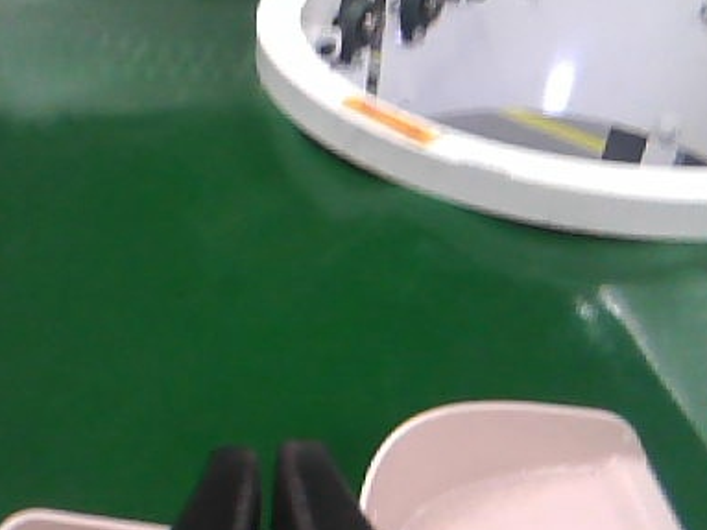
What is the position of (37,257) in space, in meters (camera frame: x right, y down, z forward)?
(-0.196, -0.005, 0.552)

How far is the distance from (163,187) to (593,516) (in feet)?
1.18

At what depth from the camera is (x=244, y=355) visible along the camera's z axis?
1.639 feet

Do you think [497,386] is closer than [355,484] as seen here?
No

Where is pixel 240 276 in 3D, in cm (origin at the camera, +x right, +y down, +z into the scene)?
(-7.0, 0.7, 55.8)

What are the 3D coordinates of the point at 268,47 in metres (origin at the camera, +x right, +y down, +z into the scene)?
(-0.070, -0.179, 0.749)

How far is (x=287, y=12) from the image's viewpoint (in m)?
0.82

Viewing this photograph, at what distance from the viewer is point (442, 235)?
2.009ft

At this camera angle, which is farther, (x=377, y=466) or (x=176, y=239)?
(x=176, y=239)

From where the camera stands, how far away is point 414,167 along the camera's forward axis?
640 millimetres

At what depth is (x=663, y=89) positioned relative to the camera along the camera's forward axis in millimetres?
1116

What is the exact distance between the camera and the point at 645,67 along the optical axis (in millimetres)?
1118

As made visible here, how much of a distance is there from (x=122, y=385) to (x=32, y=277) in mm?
112

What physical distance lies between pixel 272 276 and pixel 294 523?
0.46m

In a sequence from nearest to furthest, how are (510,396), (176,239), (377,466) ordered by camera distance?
(377,466) < (510,396) < (176,239)

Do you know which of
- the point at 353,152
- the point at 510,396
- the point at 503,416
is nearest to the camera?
the point at 503,416

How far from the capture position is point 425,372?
0.50 meters

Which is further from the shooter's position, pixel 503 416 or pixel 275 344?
pixel 275 344

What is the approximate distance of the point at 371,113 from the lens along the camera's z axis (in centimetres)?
66.7

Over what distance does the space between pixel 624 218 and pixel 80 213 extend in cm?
35.8

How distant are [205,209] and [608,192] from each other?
10.36 inches

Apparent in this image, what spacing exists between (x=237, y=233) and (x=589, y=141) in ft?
2.00

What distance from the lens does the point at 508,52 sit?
1.14 metres
